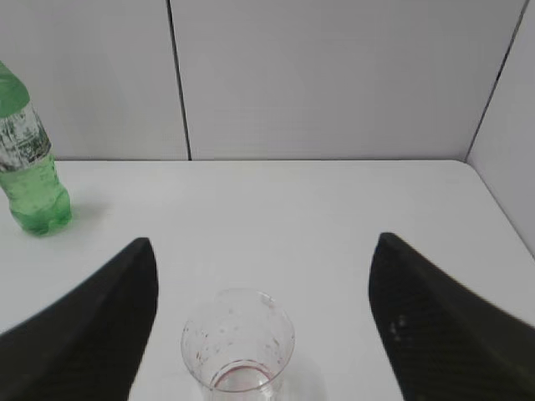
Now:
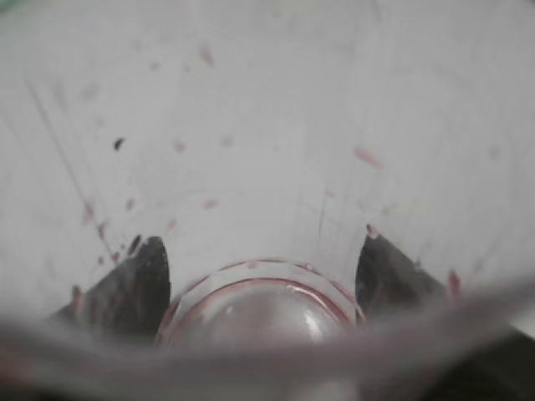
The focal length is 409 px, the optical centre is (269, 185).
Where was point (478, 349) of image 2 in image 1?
on the gripper
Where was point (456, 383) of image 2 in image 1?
on the gripper
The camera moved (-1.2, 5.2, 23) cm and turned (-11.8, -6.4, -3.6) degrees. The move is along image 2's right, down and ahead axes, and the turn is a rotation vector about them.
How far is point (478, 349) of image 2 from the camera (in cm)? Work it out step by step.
Match in image 1: it moves with the camera, so can't triangulate
Depth by eye ≈ 7.0 cm
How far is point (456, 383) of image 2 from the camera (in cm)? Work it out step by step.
Match in image 1: it moves with the camera, so can't triangulate
Depth by eye ≈ 6.9 cm
